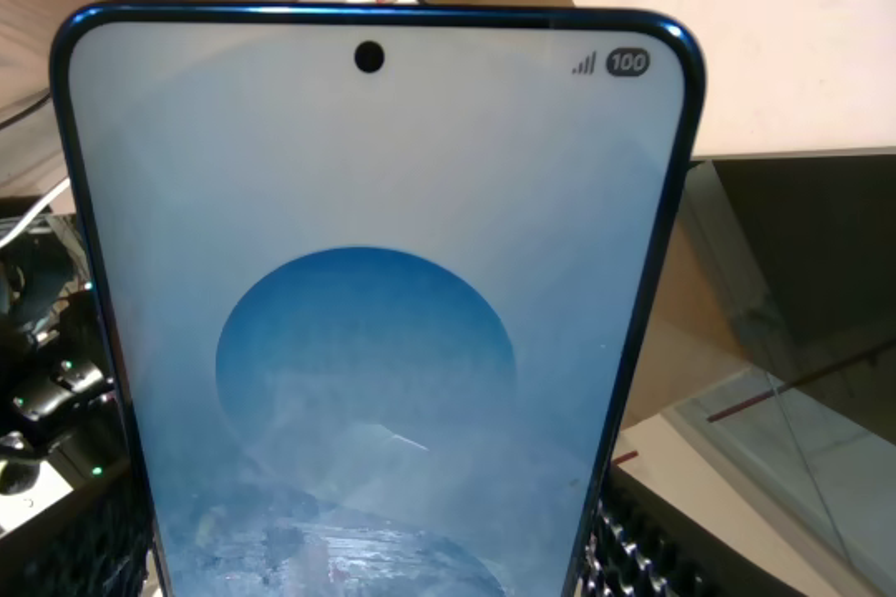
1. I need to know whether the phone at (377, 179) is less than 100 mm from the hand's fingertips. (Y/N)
Y.
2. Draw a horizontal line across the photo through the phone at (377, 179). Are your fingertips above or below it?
Below.
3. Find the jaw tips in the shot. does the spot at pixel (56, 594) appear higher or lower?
Lower.
